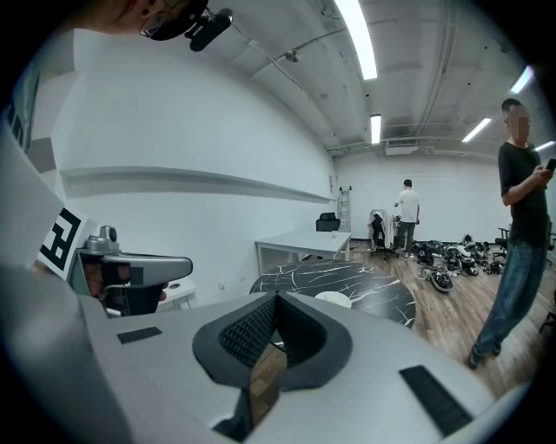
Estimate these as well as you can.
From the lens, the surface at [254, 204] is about 63.7 inches away.
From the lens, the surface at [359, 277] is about 25.5 inches away.
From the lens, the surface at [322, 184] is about 127.3 inches away.
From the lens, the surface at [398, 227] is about 90.3 inches away.
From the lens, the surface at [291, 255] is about 90.5 inches away.
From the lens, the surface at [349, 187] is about 158.9 inches away.
